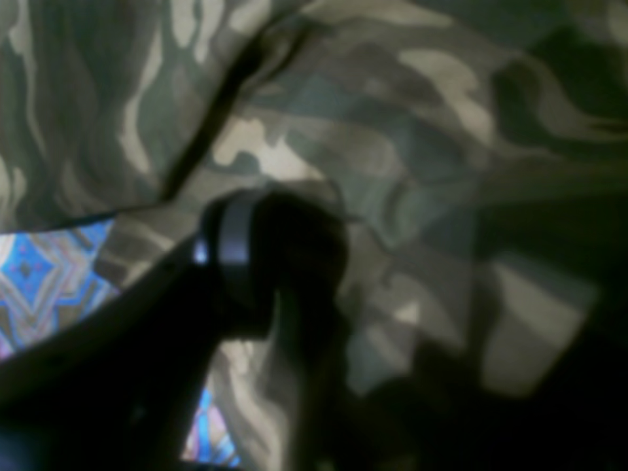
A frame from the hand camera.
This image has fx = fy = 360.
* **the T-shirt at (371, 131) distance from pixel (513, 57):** 0.038 m
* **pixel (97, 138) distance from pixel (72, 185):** 0.021 m
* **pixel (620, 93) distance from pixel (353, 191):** 0.066 m
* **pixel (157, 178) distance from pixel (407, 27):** 0.086 m
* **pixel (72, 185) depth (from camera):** 0.131 m
